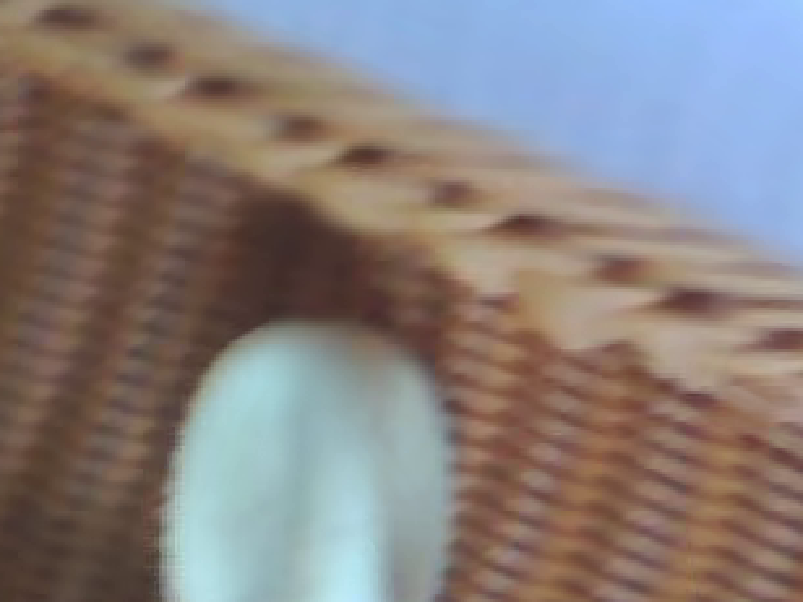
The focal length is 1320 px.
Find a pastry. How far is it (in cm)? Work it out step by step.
Position in the image: (306, 501)
Endpoints: (162, 508), (452, 508)
Size in the image = 452 − 162 = 290 px
True size ≈ 5.7 cm
Depth = focal length × true size ÷ size in the image = 1320 × 5.7 ÷ 290 = 25.9 cm
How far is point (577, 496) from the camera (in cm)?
26.5
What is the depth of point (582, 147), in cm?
26.3
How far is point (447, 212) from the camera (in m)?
0.185
